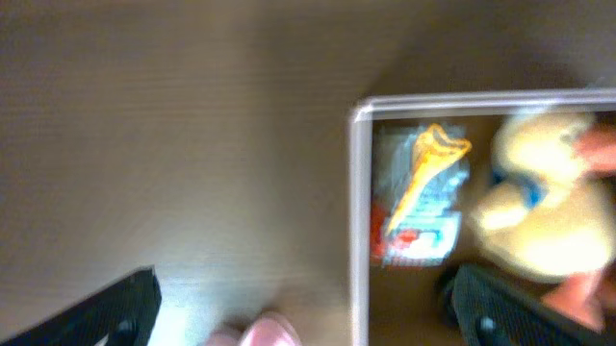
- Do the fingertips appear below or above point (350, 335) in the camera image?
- Above
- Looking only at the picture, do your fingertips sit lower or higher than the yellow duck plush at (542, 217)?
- Lower
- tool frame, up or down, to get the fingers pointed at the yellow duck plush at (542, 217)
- Down
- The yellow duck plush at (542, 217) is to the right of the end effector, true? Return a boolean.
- True
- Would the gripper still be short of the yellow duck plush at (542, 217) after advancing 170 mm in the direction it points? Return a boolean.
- False
